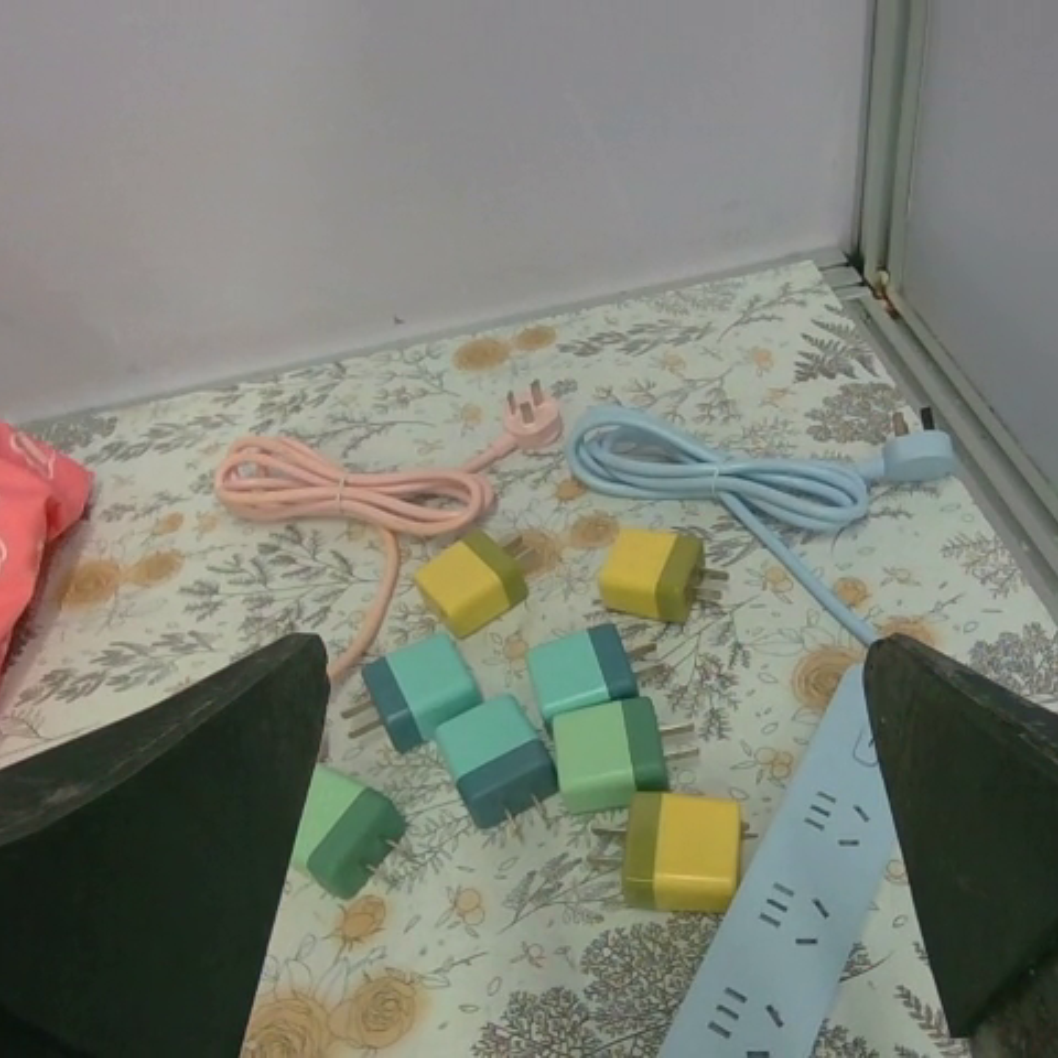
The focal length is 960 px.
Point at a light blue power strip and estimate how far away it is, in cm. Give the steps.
Position in the image: (781, 926)
Opposite edges: (755, 857), (870, 913)
Apparent size = sqrt((870 - 755)**2 + (913 - 857)**2) = 128 px
Physical size ~ 4.5 cm
Depth = focal length * physical size / apparent size = 960 * 4.5 / 128 = 33.8 cm
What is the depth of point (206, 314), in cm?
67.1
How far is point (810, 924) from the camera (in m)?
0.34
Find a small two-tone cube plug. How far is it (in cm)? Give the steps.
Position in the image: (494, 761)
Opposite edges: (471, 710), (523, 808)
Apparent size = sqrt((523 - 471)**2 + (808 - 710)**2) = 111 px
Physical size ~ 4.8 cm
Depth = focal length * physical size / apparent size = 960 * 4.8 / 111 = 41.5 cm
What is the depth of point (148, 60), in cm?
55.1
